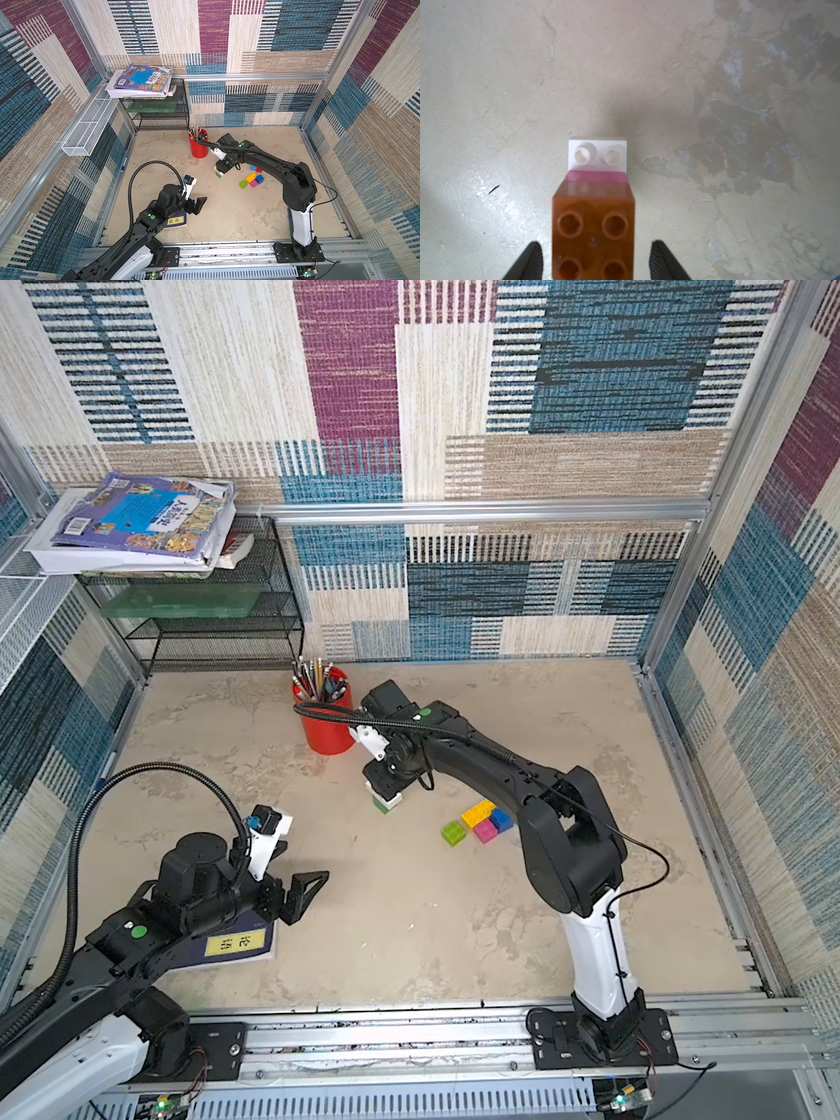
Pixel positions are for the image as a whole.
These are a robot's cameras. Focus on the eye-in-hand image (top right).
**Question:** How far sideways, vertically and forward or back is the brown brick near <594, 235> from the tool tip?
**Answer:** left: 0.1 centimetres, up: 1.5 centimetres and back: 0.2 centimetres

